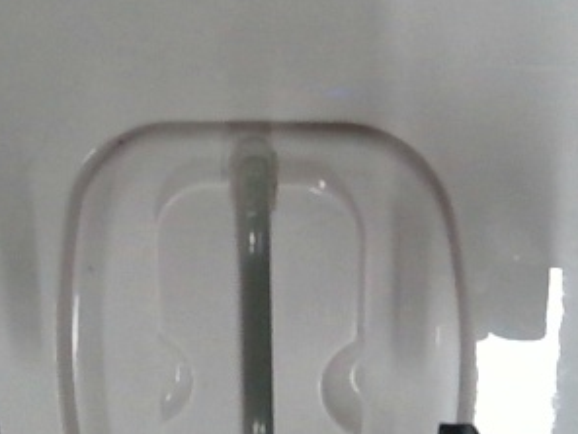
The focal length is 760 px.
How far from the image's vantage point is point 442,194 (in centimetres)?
16.6

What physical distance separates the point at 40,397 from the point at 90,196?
0.055 m

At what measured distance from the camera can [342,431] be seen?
0.183m

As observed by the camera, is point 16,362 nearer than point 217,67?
No

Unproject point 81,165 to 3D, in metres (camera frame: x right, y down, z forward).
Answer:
(-0.048, -0.012, 0.175)

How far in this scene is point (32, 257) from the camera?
7.14 inches

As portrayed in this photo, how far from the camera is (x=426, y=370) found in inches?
6.94

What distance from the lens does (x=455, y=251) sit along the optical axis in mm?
169

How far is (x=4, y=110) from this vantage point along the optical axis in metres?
0.173

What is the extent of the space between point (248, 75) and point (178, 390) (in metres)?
0.079

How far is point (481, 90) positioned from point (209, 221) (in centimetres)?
6.6

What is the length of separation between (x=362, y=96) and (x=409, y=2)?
0.072ft

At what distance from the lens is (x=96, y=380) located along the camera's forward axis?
0.190 meters

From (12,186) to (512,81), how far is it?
0.380 ft

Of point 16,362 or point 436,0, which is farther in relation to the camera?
point 16,362

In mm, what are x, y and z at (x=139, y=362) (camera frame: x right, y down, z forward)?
(-37, 36, 188)

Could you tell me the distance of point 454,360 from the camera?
0.175 m

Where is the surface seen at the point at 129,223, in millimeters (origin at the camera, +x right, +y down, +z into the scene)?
(-38, 2, 178)

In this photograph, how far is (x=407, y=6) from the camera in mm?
157

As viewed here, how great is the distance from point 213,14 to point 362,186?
0.050 metres

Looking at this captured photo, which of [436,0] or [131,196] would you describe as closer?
[436,0]
